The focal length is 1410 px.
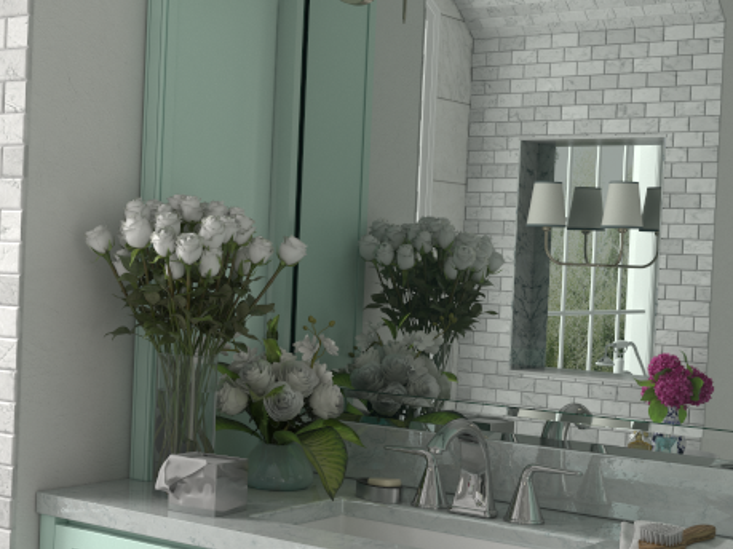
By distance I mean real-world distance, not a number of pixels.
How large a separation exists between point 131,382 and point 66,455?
0.83 feet

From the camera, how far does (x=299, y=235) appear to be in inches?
136

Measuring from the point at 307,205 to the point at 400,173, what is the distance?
0.88 feet

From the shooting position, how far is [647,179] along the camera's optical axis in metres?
3.00

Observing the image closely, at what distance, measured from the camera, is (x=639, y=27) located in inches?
119

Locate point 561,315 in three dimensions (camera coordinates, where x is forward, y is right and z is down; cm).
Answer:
(309, 41, 9)

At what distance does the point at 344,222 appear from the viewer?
3397mm

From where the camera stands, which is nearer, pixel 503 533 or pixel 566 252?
pixel 503 533

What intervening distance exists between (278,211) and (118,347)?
1.89 feet

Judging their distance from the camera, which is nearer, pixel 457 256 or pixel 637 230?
pixel 637 230

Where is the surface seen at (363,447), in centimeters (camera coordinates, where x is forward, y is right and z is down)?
(334, -1, 41)

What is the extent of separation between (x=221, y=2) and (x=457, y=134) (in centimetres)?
63

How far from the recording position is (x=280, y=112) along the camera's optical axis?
3485mm

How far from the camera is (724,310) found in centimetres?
291

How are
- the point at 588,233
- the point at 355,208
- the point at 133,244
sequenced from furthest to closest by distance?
the point at 355,208 > the point at 588,233 > the point at 133,244

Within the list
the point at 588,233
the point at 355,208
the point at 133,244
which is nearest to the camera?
the point at 133,244

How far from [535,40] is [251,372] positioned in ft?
3.11

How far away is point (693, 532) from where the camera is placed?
2631 millimetres

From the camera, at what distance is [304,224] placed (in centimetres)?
346

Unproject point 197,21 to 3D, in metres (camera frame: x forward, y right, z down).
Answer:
(3.24, -0.39, -0.58)

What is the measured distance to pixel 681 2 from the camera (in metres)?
2.97

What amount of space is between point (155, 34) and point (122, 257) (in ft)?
1.83
